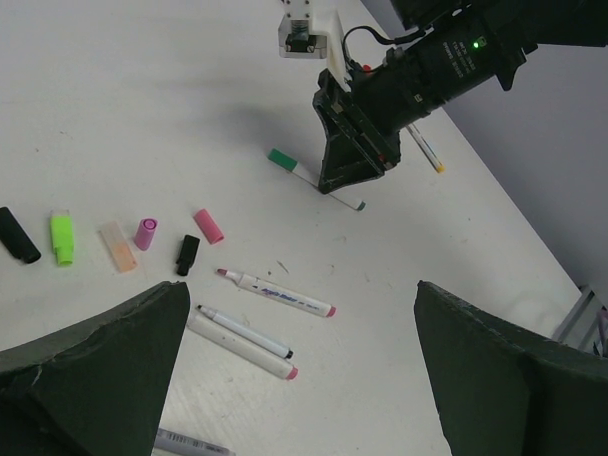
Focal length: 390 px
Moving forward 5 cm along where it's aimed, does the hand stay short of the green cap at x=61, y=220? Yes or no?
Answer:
yes
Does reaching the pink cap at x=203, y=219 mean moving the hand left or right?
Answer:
left
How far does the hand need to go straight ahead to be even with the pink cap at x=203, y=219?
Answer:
0.151 m
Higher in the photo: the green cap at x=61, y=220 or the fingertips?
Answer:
the green cap at x=61, y=220
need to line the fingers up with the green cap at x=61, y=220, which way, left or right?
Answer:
left
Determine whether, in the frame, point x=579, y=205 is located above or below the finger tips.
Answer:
above
